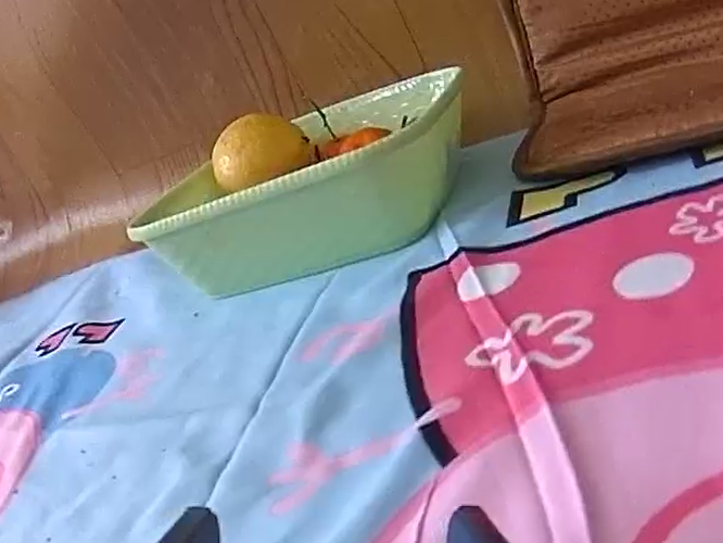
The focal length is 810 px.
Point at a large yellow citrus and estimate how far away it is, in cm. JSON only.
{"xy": [261, 144], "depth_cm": 47.4}
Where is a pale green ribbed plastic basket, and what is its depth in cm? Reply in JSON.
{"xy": [363, 203], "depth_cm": 36.7}
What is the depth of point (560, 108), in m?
0.443
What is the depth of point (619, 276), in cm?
27.1
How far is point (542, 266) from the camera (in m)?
0.305
